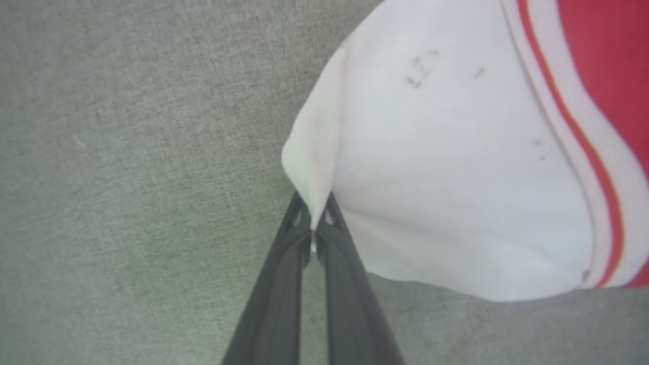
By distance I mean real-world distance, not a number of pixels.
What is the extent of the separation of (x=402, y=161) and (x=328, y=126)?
0.101ft

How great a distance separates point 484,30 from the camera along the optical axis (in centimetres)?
8.9

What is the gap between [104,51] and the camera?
103 millimetres

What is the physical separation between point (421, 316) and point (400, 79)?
0.100m

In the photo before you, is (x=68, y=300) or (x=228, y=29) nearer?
(x=228, y=29)

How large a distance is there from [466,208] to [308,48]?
8.7 centimetres

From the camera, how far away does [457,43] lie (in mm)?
90

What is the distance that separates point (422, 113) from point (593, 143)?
0.067 metres

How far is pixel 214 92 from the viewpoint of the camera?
0.327 feet

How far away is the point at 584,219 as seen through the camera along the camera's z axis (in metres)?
0.093

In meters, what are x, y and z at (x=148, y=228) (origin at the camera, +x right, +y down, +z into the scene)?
(-0.078, 0.024, 0.109)

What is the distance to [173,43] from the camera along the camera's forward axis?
0.326 feet

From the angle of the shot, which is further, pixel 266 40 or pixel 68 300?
pixel 68 300

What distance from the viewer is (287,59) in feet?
0.315

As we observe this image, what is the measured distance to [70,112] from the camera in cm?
10.7

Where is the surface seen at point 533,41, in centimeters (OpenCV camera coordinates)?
(7.7, -4.9, 8.8)

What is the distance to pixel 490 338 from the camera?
4.29 inches

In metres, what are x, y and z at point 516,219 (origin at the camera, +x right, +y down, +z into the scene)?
(0.076, 0.018, 0.096)

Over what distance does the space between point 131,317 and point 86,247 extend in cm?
4.0

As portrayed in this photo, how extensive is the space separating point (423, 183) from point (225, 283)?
9.5 centimetres
